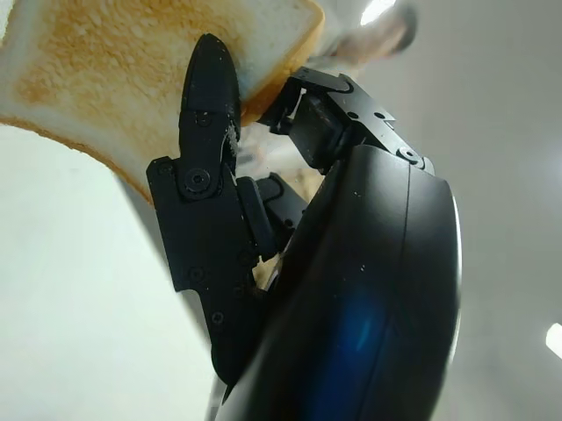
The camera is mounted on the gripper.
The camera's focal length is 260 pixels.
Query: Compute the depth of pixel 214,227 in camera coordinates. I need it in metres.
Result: 0.074
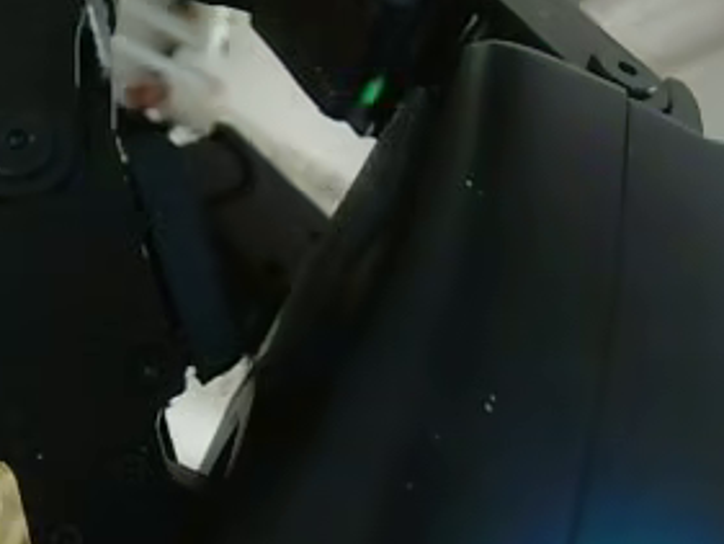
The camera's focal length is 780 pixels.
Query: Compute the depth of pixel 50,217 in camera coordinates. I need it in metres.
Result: 0.071
